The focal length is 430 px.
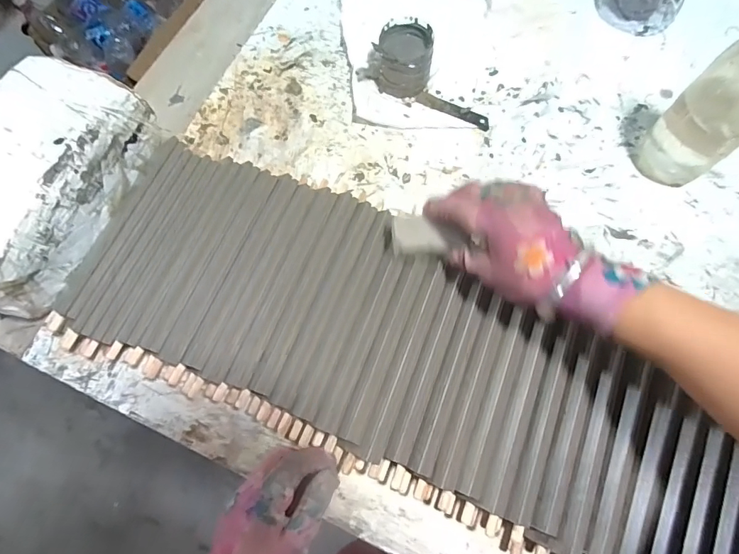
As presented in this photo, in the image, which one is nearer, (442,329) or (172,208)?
(442,329)

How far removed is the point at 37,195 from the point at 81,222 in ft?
0.17

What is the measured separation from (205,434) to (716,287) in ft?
1.75

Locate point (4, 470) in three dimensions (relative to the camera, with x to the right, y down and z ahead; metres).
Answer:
(-1.114, 0.591, 1.347)

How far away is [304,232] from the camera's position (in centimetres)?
41.2

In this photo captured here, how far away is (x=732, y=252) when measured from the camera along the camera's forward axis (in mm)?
446

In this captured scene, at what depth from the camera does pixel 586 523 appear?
32.1cm

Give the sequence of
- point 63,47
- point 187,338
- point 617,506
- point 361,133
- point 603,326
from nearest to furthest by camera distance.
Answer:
point 603,326
point 617,506
point 187,338
point 361,133
point 63,47

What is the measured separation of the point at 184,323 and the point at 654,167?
521 millimetres

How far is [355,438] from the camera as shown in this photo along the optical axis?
0.35 m

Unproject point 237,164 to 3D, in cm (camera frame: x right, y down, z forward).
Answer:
(-13.5, -11.5, 43.9)

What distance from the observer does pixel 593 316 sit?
279 millimetres

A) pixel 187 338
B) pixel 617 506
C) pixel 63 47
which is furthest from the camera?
pixel 63 47

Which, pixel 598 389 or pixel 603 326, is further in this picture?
pixel 598 389

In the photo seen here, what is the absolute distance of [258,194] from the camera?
428mm

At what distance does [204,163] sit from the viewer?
0.44 metres

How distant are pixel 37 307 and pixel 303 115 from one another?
1.133 feet

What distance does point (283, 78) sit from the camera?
21.07 inches

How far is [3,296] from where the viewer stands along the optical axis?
1.273 feet

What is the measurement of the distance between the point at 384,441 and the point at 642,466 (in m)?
0.20

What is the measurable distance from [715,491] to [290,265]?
1.279ft

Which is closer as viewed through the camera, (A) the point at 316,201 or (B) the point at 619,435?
(B) the point at 619,435

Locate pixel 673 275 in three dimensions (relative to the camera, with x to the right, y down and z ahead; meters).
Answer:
(0.317, -0.002, 0.434)
